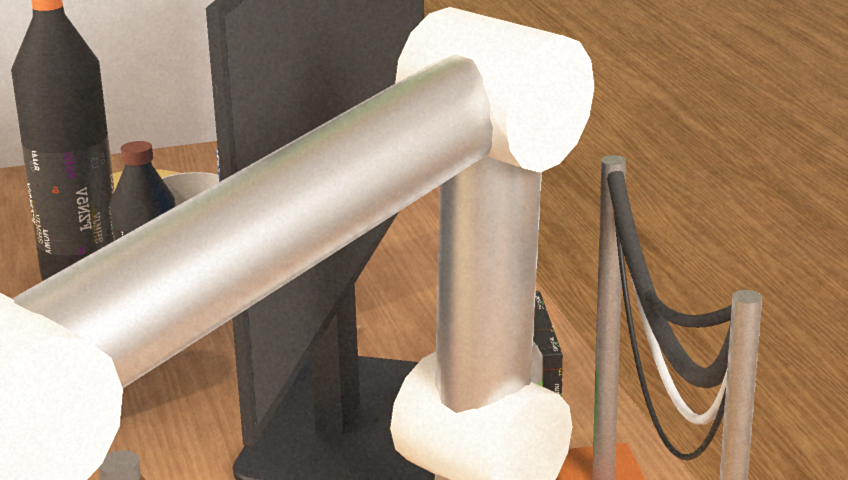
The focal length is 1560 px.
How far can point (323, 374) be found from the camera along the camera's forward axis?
133.9 centimetres

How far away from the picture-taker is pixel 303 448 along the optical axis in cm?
134.2

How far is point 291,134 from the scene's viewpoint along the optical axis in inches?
44.12

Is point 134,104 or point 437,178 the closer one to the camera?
point 437,178

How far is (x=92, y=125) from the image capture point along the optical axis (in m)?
1.586

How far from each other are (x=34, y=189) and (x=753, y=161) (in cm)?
238.8

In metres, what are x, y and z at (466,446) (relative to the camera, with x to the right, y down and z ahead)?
(0.029, 0.141, 1.069)

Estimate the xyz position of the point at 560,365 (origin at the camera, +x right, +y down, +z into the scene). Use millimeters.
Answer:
(118, 108, 1349)

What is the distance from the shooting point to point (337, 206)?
0.877m

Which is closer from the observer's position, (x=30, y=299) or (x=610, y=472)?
(x=30, y=299)

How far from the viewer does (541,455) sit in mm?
1095

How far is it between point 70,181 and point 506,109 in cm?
75.8

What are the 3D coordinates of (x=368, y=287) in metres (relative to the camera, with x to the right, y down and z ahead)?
(-0.058, 0.050, 1.634)

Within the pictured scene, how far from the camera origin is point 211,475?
1326 millimetres

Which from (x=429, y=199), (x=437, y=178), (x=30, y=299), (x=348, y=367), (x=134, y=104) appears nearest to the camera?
(x=30, y=299)

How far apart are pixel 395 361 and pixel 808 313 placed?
5.605 feet

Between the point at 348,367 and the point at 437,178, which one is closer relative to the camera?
the point at 437,178

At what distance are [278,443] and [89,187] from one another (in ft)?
1.335

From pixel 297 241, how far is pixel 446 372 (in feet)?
0.823

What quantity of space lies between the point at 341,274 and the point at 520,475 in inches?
10.73

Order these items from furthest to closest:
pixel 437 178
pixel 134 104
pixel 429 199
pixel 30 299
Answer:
pixel 134 104
pixel 429 199
pixel 437 178
pixel 30 299

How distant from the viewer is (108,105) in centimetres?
195.7

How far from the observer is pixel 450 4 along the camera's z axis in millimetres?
4867
